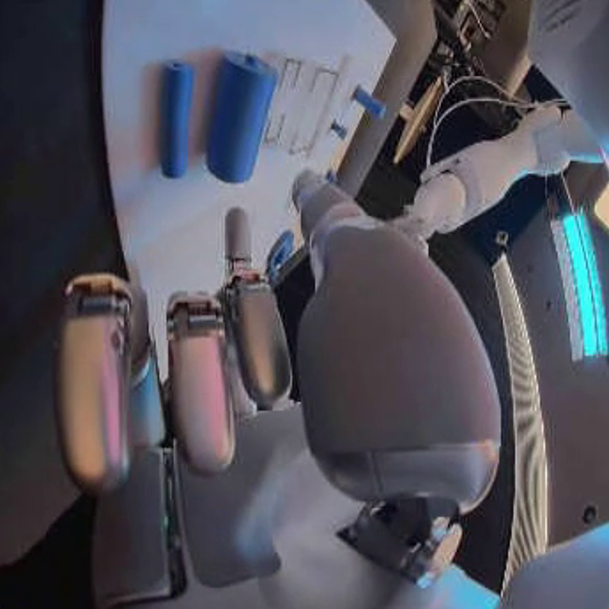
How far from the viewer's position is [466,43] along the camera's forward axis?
0.445 m

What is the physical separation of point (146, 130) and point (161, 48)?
3.4 centimetres

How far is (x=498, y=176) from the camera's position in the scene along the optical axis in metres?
0.346

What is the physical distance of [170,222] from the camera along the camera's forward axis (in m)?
0.148

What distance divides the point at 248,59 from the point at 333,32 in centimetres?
11.7

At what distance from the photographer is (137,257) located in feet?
0.450

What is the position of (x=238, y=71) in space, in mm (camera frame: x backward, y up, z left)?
(-92, 92, 33)

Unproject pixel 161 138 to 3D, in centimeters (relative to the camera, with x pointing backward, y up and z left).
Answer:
(-10.2, 7.1, 7.8)

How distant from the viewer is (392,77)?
35.1 centimetres

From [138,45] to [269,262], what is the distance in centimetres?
31.9

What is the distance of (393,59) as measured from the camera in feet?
1.000

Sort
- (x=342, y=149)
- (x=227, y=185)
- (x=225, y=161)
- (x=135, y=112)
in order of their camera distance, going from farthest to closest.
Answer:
(x=342, y=149), (x=227, y=185), (x=225, y=161), (x=135, y=112)

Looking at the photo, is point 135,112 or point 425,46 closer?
point 135,112

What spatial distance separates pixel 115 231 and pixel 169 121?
0.215 feet

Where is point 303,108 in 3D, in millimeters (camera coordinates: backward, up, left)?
(-174, 133, 0)

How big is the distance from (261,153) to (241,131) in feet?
0.260

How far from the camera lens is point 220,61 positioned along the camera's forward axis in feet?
0.325

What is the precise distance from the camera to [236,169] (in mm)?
133

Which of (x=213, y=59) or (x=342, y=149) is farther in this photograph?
(x=342, y=149)

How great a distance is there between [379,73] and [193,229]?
340mm

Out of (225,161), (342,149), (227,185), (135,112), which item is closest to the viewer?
(135,112)

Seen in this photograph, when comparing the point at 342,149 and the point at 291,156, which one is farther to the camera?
the point at 342,149

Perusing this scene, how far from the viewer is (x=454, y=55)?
19.72 inches
